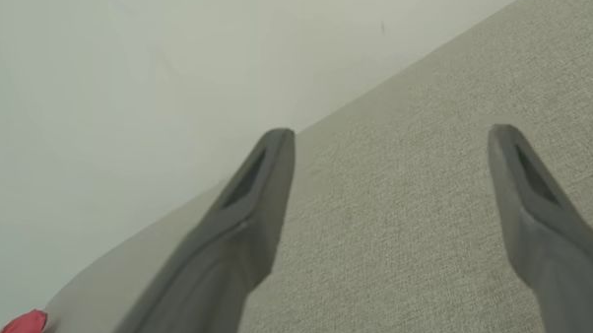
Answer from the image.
The distance from the surface at (368, 197) to the surface at (368, 147) is 6 centimeters.
The distance from the surface at (12, 264) to the surface at (461, 217) is 102 centimeters.
The distance from the surface at (441, 259) to the surface at (255, 181) is 17 centimeters.
